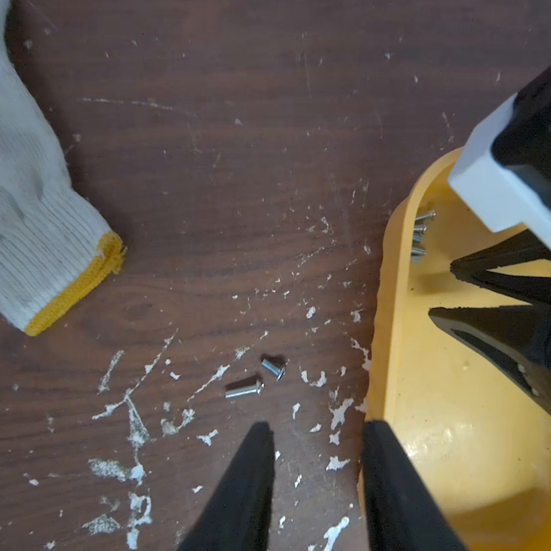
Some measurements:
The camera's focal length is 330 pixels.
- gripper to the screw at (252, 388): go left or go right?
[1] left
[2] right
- 1
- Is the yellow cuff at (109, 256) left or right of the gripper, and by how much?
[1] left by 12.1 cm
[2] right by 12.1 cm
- 1
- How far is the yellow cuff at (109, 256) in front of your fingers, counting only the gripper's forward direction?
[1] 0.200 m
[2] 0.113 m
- 2
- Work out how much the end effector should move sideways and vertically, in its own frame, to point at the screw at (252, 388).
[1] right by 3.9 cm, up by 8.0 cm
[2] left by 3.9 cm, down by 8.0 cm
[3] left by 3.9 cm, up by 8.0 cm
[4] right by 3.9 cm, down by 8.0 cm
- 2
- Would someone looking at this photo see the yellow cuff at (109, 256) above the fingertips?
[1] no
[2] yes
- 2
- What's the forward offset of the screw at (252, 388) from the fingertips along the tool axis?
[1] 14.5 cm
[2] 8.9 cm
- 2
